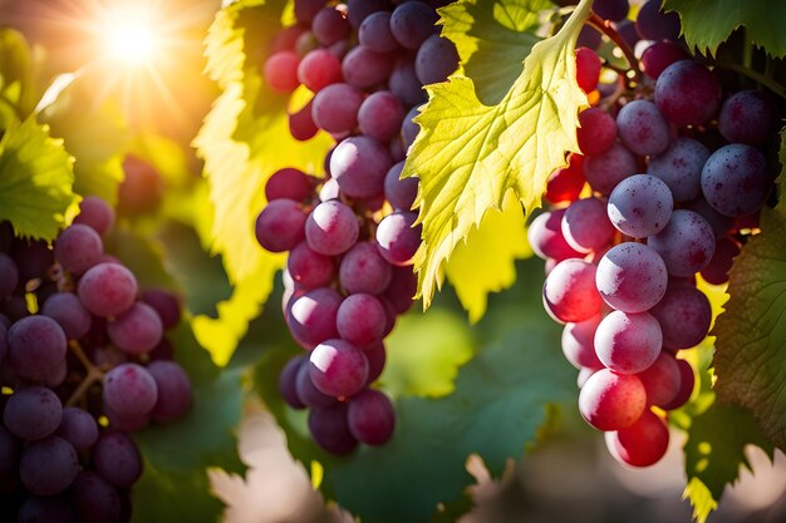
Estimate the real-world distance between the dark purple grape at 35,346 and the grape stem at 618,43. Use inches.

7.8 inches

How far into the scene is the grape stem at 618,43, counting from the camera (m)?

0.395 metres

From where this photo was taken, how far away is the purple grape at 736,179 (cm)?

37.0 centimetres

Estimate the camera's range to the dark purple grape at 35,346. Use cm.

42.6 centimetres

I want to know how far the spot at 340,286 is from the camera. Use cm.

42.9 centimetres

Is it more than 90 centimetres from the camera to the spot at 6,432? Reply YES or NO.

NO

